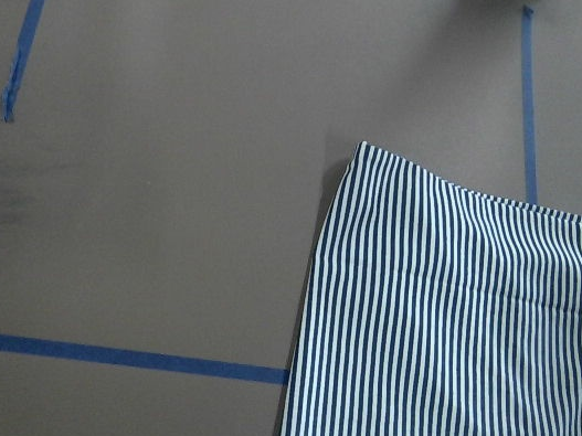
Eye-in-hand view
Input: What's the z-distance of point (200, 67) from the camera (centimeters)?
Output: 38.1 centimetres
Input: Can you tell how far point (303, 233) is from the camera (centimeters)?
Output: 36.5 centimetres
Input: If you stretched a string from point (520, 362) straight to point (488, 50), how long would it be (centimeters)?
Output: 25.8 centimetres
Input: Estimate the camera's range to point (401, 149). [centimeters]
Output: 40.1 centimetres
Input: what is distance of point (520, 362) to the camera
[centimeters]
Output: 37.2 centimetres
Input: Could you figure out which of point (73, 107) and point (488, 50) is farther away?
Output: point (488, 50)
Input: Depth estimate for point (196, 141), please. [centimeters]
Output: 36.5 centimetres
